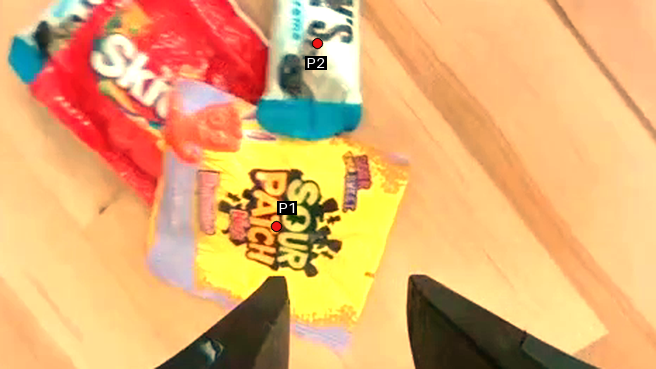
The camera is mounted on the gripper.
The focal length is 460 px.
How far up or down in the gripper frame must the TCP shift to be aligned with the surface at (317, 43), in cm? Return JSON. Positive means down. {"down_cm": -5.8}
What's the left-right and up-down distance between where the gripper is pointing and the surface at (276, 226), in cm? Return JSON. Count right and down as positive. {"right_cm": -2.4, "down_cm": -0.1}
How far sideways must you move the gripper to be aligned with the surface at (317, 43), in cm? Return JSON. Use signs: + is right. {"right_cm": -1.0}
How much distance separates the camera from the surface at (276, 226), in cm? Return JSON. {"value_cm": 15.3}
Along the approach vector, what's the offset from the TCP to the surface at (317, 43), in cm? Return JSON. {"value_cm": 4.7}
